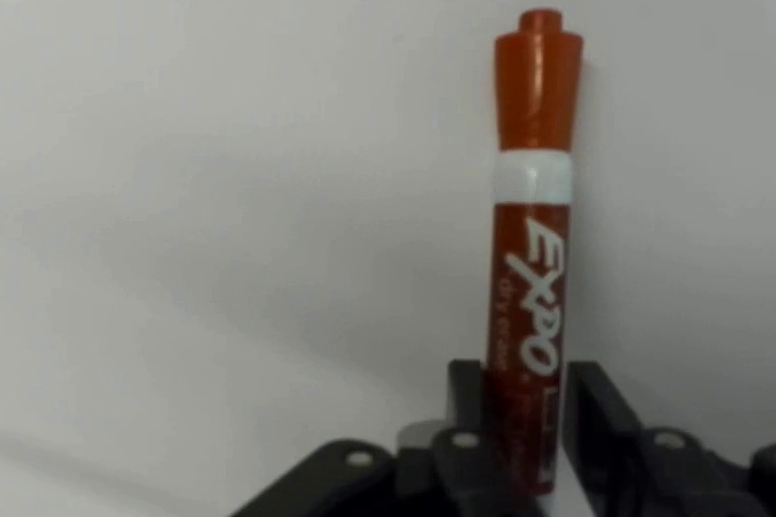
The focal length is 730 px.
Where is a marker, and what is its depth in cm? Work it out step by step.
Location: (536, 51)
Opposite edges: (493, 249), (566, 253)
Size in the image = √((566 - 493)² + (253 - 249)²) = 73 px
Physical size ≈ 1.6 cm
Depth = focal length · physical size / size in the image = 730 · 1.6 / 73 = 16.0 cm
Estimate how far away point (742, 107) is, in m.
0.16
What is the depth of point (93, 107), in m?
0.17
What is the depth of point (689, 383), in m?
0.19
